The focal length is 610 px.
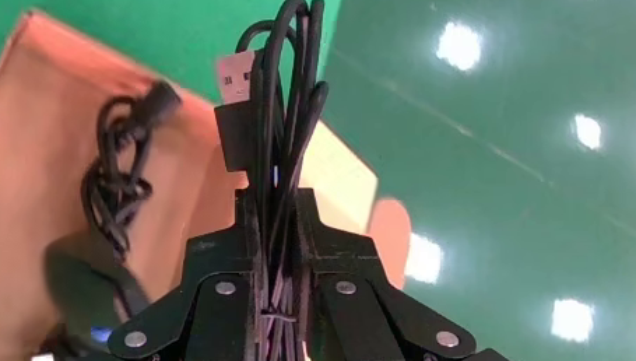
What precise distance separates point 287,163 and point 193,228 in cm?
30.9

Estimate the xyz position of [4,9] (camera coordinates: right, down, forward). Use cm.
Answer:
(-20.7, -11.4, 38.5)

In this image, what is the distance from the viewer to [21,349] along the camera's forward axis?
1.183 ft

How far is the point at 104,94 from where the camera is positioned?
41.8 centimetres

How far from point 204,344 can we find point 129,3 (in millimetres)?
403

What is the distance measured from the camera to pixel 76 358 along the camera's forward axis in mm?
381

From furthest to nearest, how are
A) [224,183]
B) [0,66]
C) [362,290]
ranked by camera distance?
1. [224,183]
2. [0,66]
3. [362,290]

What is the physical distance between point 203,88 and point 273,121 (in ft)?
1.11

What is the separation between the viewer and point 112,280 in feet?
1.33

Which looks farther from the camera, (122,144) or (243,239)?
(122,144)

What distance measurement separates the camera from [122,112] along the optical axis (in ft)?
1.39

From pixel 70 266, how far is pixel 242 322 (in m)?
0.32

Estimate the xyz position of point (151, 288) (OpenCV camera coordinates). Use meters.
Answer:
(-0.119, 0.077, 0.423)

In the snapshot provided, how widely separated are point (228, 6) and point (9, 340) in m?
0.31

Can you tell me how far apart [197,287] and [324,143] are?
0.39 metres

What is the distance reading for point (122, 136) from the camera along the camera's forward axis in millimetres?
414

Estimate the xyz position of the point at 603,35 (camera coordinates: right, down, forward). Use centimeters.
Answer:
(59.5, -30.4, 138.2)

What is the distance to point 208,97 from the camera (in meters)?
0.48

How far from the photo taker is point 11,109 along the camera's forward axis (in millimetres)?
376

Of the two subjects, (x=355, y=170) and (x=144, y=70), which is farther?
(x=355, y=170)

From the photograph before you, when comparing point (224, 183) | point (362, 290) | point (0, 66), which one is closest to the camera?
point (362, 290)

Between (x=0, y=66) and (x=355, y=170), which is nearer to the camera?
(x=0, y=66)

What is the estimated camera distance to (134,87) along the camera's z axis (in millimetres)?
415
